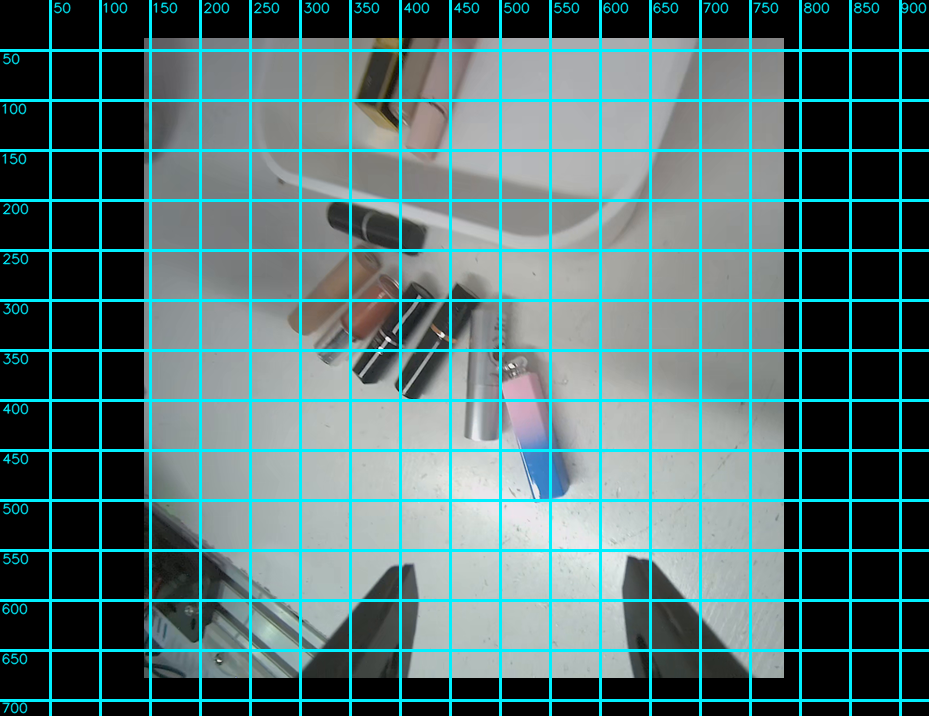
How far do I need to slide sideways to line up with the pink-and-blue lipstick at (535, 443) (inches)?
right by 0.8 inches
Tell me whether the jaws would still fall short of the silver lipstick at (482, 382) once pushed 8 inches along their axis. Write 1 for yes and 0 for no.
0
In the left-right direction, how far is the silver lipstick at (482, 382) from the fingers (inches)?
left by 0.4 inches
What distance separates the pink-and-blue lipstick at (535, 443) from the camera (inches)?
8.2 inches
